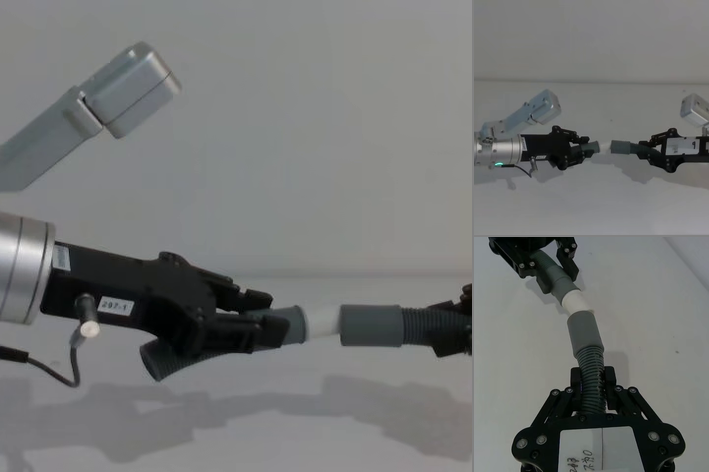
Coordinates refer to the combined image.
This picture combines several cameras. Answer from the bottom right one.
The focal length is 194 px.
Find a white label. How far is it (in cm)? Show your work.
Position in the image: (602, 451)
Endpoints: (559, 449), (637, 449)
Span in pixels = 637 - 559 = 78 px
Real span ~ 4.1 cm
Depth = focal length * real span / span in pixels = 194 * 4.1 / 78 = 10.2 cm
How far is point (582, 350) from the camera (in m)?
0.179
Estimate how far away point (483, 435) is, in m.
0.248
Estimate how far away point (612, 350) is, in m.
0.302
